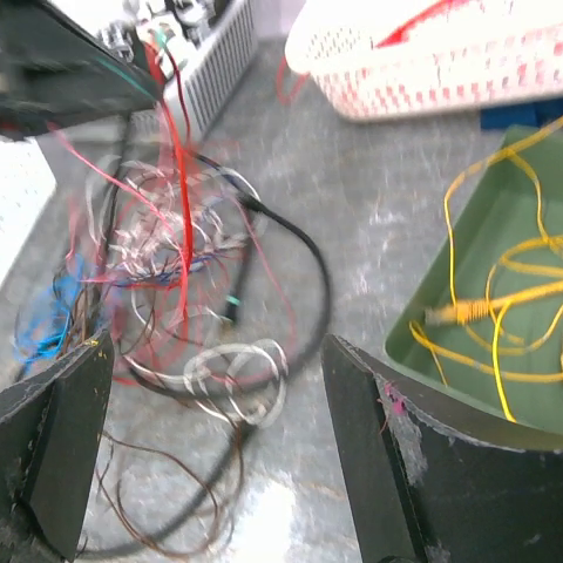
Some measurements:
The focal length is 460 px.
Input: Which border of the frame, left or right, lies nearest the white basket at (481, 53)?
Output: right
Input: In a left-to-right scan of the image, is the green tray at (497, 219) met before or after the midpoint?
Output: after
